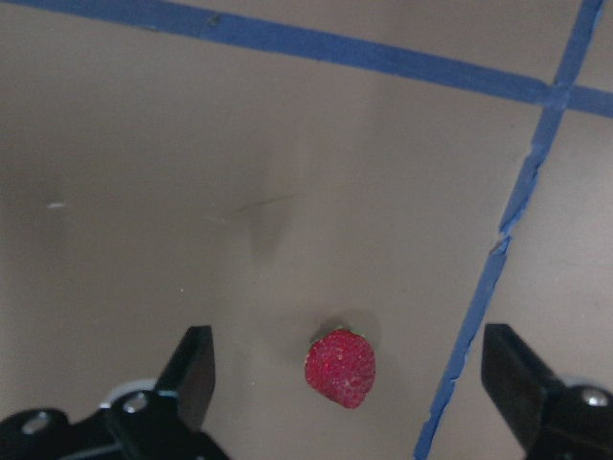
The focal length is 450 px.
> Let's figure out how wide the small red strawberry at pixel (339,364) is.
I'd put it at 1.2 inches.
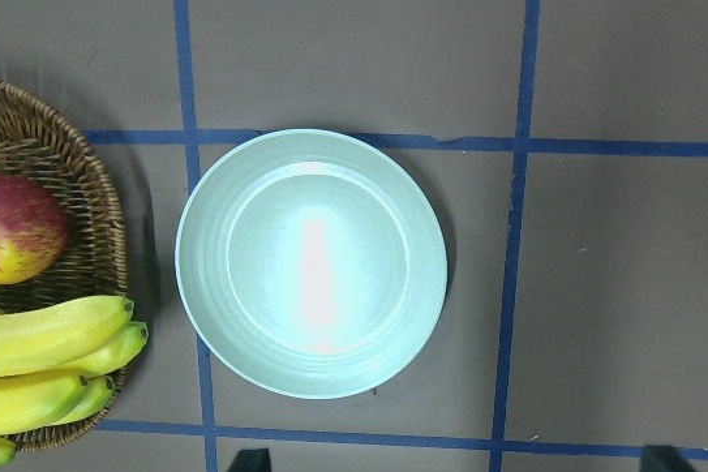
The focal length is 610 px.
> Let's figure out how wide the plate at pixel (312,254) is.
I'd put it at 7.7 inches.
